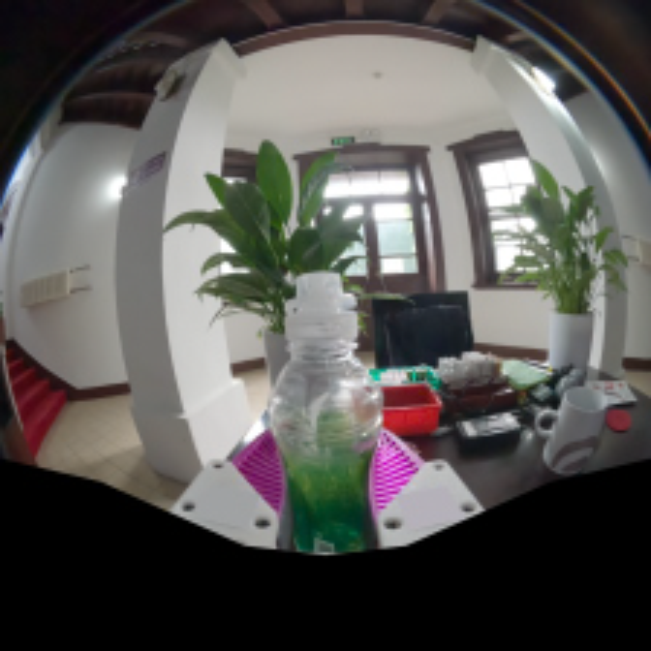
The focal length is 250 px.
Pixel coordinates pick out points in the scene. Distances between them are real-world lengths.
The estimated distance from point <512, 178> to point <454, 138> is 4 feet.
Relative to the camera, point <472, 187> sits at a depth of 9 feet.
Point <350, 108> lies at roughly 8 feet from the camera.
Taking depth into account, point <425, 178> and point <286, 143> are 7 feet apart.
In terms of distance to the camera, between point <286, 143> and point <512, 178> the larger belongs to point <286, 143>.
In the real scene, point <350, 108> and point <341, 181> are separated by 4 feet, point to point.
